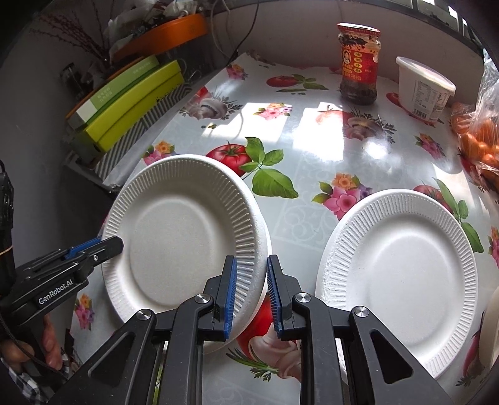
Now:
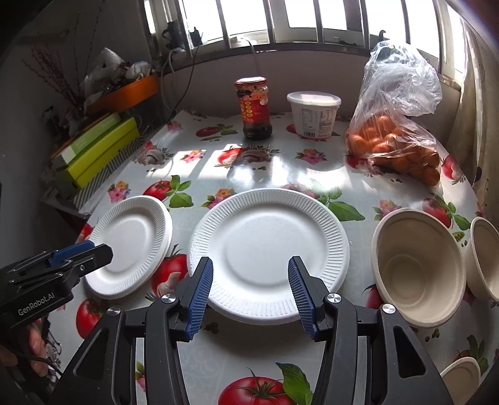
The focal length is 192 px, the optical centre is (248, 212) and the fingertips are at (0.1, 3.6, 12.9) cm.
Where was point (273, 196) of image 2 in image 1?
[418, 207]
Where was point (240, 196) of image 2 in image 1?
[382, 199]
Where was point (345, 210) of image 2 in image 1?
[472, 236]
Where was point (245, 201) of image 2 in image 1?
[388, 208]
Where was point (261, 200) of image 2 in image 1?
[407, 211]
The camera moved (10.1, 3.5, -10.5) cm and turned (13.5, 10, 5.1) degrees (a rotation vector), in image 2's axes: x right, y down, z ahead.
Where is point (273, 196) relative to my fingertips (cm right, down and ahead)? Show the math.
Match in image 1: (418, 207)
Lens distortion: too large to triangulate
Depth: about 25.6 cm
Right of the camera = (x - centre x) * depth / focal length = (273 - 248) * 25.6 / 192 = 3.3 cm
Down from the camera = (y - centre y) * depth / focal length = (196 - 212) * 25.6 / 192 = -2.1 cm
Offset = (right, down, depth) - fingertips = (3.3, -2.1, 25.6) - (0.1, 3.6, 12.9) = (3.2, -5.7, 12.7) cm
Would closing now pinch that exact spot? no
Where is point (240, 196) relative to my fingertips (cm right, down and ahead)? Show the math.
Match in image 1: (382, 199)
Lens distortion: too large to triangulate
Depth: about 26.0 cm
Right of the camera = (x - centre x) * depth / focal length = (240 - 248) * 26.0 / 192 = -1.1 cm
Down from the camera = (y - centre y) * depth / focal length = (196 - 212) * 26.0 / 192 = -2.2 cm
Offset = (right, down, depth) - fingertips = (-1.1, -2.2, 26.0) - (0.1, 3.6, 12.9) = (-1.2, -5.8, 13.1) cm
Would closing now pinch that exact spot? no
